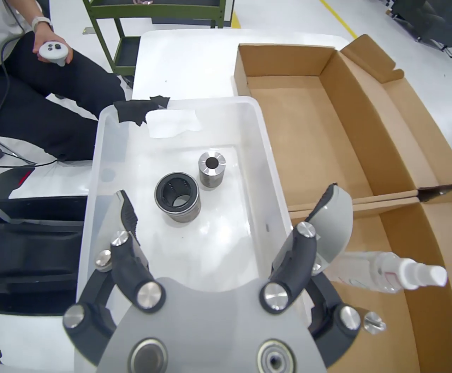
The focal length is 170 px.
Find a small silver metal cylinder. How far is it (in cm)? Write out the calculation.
Position in the image: (210, 163)
Endpoints: (199, 169), (224, 169)
Size in the image = 224 - 199 = 25 px
True size ~ 3.4 cm
Distance = focal length * true size / size in the image = 170 * 3.4 / 25 = 23.1 cm
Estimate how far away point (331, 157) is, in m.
0.300
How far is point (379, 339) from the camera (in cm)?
19.8
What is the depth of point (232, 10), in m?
1.418
